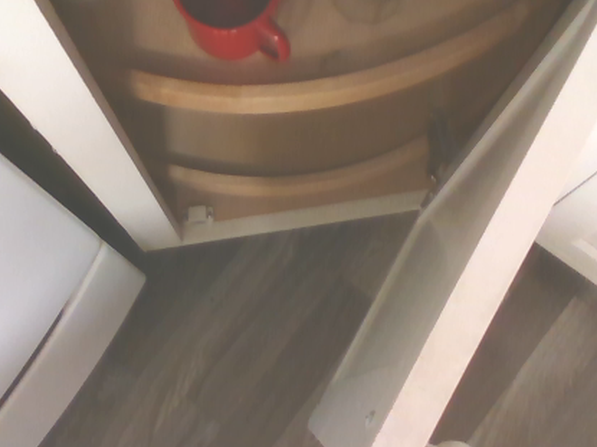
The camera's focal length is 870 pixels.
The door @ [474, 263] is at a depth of 14.2 in.
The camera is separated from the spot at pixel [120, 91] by 29.4 in.
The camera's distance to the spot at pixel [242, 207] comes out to 42.0 in.
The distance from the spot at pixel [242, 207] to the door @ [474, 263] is 28.4 in.
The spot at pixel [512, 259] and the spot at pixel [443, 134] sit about 25.8 in from each other.
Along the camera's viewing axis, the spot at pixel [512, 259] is 14.3 in out.
